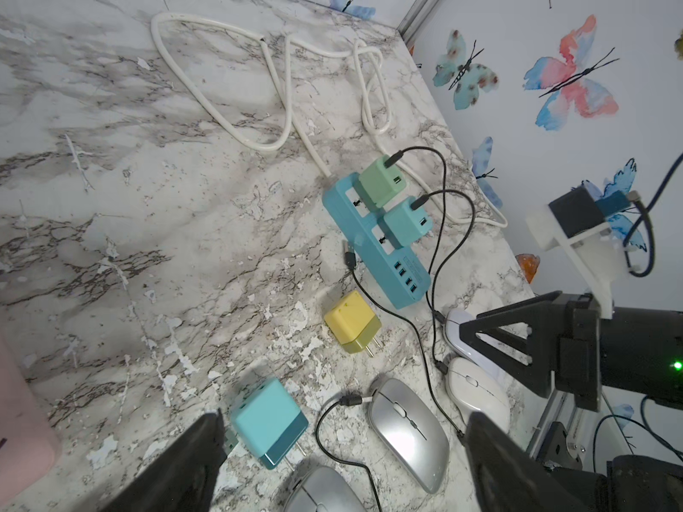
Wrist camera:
Could you estimate how far the teal charger at pixel (406,223) is from the camera? Report lengths in centimeters. Answer in a sentence. -> The camera is 31 cm from the teal charger at pixel (406,223).
How far off is the green charger at pixel (377,181) from the teal charger at pixel (406,223)? Report lengths in centimeters. Answer in a sentence. -> I get 5 cm.
Estimate how far from the lens pixel (135,275) is. Report lengths in centimeters. Tell me briefly. -> Around 21 cm.
Estimate depth: pixel (106,218). Report lengths in centimeters. Tell me briefly. -> 22 cm from the camera.
I need the actual distance from the blue power strip at pixel (413,292) to pixel (78,177), not the on-screen one. Report lengths in centimeters. Tell me briefly. -> About 32 cm.
Is pixel (78,177) nearer the camera than the green charger at pixel (377,181) is? Write 1 for yes and 0 for no. -> 1
